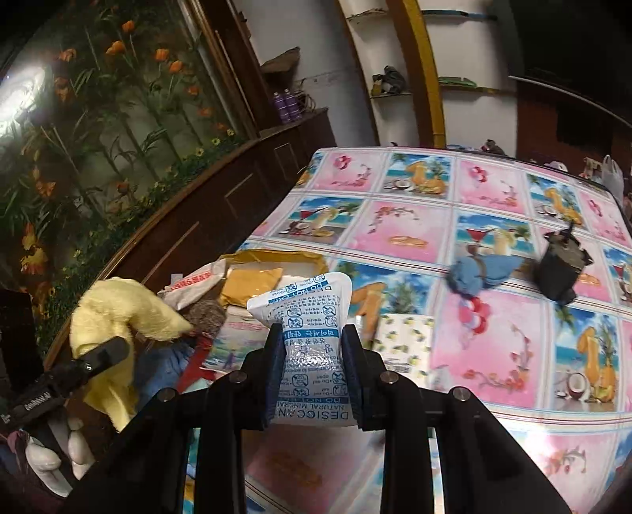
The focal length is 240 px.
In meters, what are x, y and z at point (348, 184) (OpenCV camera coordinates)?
(0.069, -0.164, 0.454)

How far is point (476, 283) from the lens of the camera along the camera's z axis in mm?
215

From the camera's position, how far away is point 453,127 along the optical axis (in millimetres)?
1096

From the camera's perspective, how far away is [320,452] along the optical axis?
16.8cm

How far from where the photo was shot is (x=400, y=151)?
0.45 m

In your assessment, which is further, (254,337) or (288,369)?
(254,337)

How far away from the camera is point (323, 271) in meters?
0.27

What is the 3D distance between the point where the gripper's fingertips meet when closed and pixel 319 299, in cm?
2.0

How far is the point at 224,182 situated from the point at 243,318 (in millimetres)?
1039

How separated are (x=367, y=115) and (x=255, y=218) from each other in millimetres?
990

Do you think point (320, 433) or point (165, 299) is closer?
point (320, 433)

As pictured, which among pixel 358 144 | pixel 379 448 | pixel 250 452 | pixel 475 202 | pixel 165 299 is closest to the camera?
pixel 379 448

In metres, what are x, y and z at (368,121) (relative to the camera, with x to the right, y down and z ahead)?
(0.368, -0.970, 1.375)

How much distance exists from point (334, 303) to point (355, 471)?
15.3 centimetres

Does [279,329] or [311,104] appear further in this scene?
[311,104]

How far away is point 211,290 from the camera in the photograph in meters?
0.30

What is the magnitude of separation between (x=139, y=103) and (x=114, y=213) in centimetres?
50.7

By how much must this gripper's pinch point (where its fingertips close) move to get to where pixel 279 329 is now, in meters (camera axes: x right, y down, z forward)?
(-0.017, -0.007, -0.015)

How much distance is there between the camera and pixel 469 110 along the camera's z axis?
0.97 metres

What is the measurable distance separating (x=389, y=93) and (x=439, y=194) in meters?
1.09

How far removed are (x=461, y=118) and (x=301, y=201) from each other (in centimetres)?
128.3

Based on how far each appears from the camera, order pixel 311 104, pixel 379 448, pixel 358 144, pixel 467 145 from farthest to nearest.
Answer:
pixel 358 144 → pixel 311 104 → pixel 467 145 → pixel 379 448

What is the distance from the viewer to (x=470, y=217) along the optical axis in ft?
1.01

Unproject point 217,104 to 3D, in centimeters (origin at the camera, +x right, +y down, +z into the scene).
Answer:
(-51.3, -87.6, 101.8)

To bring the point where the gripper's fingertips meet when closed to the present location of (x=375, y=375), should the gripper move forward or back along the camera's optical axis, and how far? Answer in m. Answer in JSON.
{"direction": "back", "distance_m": 0.051}

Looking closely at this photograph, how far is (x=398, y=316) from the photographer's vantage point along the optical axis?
0.22 meters

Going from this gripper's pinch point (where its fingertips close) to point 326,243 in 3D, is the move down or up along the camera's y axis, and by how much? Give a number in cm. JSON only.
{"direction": "up", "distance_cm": 7.2}
